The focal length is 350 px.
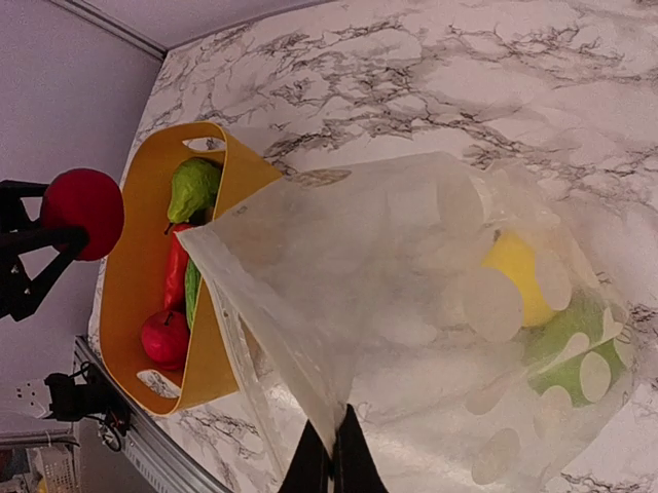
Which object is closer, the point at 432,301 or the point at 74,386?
the point at 432,301

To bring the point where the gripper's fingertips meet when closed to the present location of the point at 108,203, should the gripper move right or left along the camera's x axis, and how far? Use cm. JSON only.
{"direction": "left", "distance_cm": 16.9}

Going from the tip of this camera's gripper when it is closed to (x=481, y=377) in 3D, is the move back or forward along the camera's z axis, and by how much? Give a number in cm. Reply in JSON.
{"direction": "forward", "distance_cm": 15.8}

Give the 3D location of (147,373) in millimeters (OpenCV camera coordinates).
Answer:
(-219, 164, 393)

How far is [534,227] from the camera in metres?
0.259

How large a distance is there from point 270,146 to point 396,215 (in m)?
0.216

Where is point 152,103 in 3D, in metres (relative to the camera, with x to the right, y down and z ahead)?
(-0.362, -0.303, 0.667)

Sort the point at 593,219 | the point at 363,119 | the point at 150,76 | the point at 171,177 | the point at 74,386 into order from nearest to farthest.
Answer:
the point at 593,219 → the point at 363,119 → the point at 171,177 → the point at 74,386 → the point at 150,76

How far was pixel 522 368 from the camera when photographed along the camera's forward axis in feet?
0.784

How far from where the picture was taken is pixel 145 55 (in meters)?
0.720

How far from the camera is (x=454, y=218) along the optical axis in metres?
0.293

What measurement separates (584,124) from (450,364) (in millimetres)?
246

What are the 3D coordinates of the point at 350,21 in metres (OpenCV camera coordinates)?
(0.040, -0.299, 0.412)

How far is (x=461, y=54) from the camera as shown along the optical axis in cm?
32.3

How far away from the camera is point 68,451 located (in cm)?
68.1

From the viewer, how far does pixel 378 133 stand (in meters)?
0.362

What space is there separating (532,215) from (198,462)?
0.520m

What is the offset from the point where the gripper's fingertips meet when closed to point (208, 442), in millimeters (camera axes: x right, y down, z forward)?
(-157, 223, 328)

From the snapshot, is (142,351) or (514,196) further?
(142,351)

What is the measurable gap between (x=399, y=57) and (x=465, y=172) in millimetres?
167

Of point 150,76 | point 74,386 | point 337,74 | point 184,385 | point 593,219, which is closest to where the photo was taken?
point 593,219

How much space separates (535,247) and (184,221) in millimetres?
408

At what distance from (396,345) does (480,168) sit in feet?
0.572

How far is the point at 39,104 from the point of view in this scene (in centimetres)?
54.5

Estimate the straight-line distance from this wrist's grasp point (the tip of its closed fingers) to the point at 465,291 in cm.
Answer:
21.6

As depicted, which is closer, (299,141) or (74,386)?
(299,141)

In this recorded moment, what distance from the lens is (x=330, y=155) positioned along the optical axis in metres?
0.391
